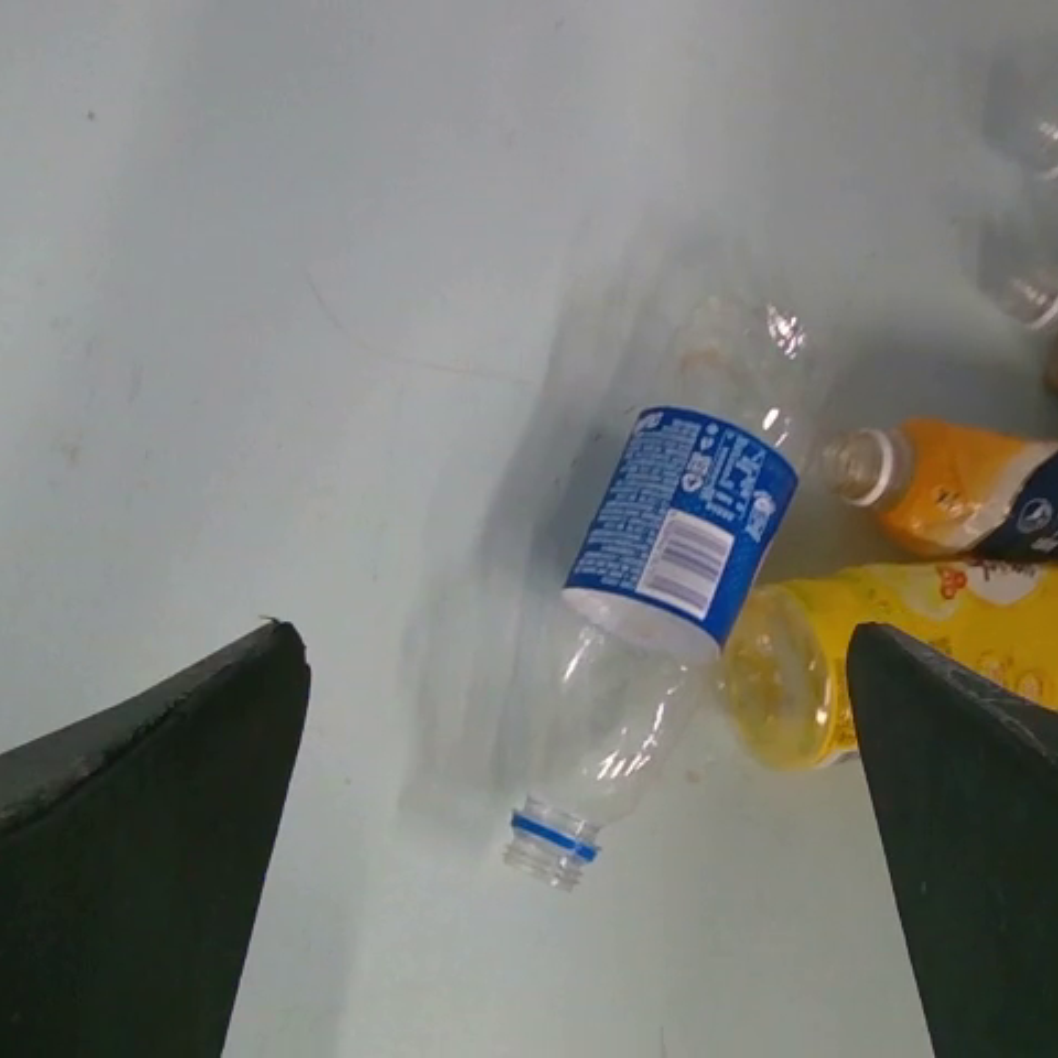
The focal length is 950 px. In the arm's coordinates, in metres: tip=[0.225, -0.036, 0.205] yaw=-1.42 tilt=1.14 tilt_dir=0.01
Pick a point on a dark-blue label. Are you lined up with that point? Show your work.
Dark-blue label: pixel (702, 486)
Where the gripper would land, going straight down: (402, 705)
Gap right in the picture ≈ 0.094 m
Gap up in the picture ≈ 0.075 m
Picture right, in the arm's axes = (cos(yaw), sin(yaw)) = (cos(-1.42), sin(-1.42)) = (0.150, -0.989)
Picture up, in the arm's axes = (-sin(yaw), cos(yaw)) = (0.989, 0.150)
Move = gap right × picture right + gap up × picture up = 0.094 × (0.150, -0.989) + 0.075 × (0.989, 0.150) = (0.088, -0.082) m
New position = tip + move = (0.225, -0.036) + (0.088, -0.082) = (0.313, -0.118) m
Length of the move = √(0.088² + (-0.082)²) = 0.120 m
Lined up (within 0.02 m)? 0.120 ≥ 0.02, so no
